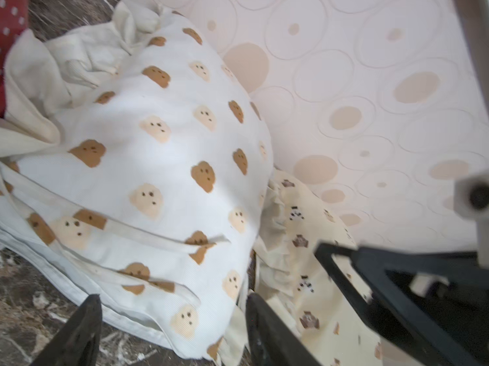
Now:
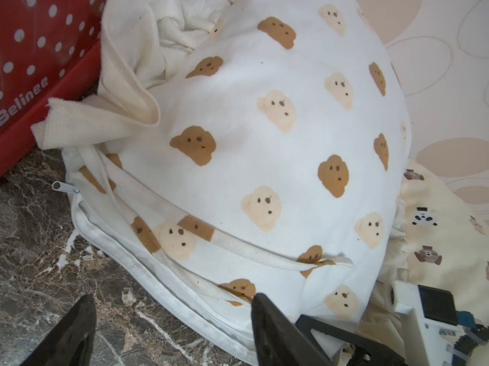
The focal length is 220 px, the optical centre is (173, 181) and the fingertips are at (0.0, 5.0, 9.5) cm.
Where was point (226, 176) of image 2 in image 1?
[114, 175]
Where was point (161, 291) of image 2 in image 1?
[73, 289]
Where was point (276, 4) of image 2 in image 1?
[157, 57]
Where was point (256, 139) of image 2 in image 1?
[138, 148]
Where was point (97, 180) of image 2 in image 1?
out of view
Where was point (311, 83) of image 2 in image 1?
[182, 112]
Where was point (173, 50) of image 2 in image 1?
[79, 86]
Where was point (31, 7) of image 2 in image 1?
out of view
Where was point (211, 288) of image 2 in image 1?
[110, 274]
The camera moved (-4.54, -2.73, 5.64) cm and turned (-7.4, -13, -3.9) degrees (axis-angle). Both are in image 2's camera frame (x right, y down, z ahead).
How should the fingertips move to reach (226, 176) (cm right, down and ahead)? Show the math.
Same point in image 1: (114, 175)
Lens distortion: small
Without the rotation = (114, 175) rotated by (7.4, 13, 3.9) degrees = (166, 145)
Parallax in x = 166 − 226 = -60 px
Pixels from centre = 166 − 173 = -7 px
Depth = (focal length × move right − pixels from centre × move ahead) / parallax = (220 × (-4.54) − (-7) × 5.64) / (-60) = (-998.8 − (-39.48)) / (-60) = -959.32 / (-60) = 16.0 cm
Right of the camera = (x − centre x) × depth / focal length = (226 − 173) × 16.0 / 220 = 3.9 cm
Down from the camera = (y − centre y) × depth / focal length = (176 − 181) × 16.0 / 220 = -0.4 cm
From the fingertips = (right, down, depth) − fingertips = (3.9, -0.4, 16.0) − (0.0, 5.0, 9.5) = (3.9, -5.4, 6.5) cm
Between the fingers? no
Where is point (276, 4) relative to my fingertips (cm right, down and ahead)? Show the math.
Same point in image 1: (157, 57)
Lens distortion: small
Without the rotation = (157, 57) rotated by (7.4, 13, 3.9) degrees = (219, 15)
Parallax in x = 219 − 276 = -57 px
Pixels from centre = 219 − 173 = 46 px
Depth = (focal length × move right − pixels from centre × move ahead) / parallax = (220 × (-4.54) − 46 × 5.64) / (-57) = (-998.8 − 259.44) / (-57) = -1258.24 / (-57) = 22.1 cm
Right of the camera ≈ 10.4 cm
Down from the camera ≈ -16.8 cm
From the fingertips = (right, down, depth) − fingertips = (10.4, -16.8, 22.1) − (0.0, 5.0, 9.5) = (10.4, -21.8, 12.6) cm
Between the fingers? no
